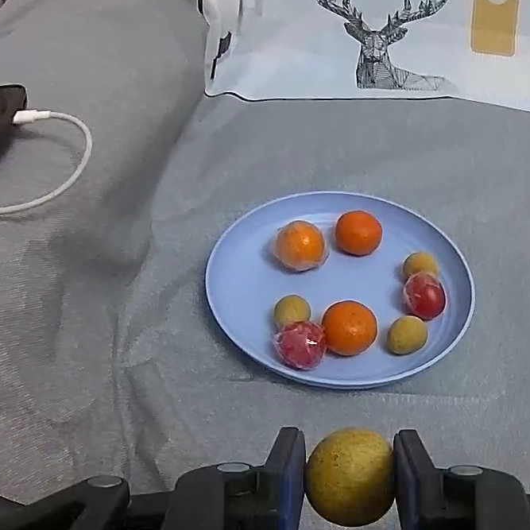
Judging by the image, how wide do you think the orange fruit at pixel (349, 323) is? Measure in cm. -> roughly 3.5 centimetres
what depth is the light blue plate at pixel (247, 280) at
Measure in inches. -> roughly 17.4 inches
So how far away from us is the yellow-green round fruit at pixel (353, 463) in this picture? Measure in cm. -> roughly 12.6 centimetres
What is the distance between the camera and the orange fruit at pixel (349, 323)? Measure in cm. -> roughly 39.7 centimetres
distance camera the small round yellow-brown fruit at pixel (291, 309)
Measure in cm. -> roughly 41.0 centimetres
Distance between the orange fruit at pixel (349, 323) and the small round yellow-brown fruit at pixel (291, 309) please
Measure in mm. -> roughly 43 millimetres
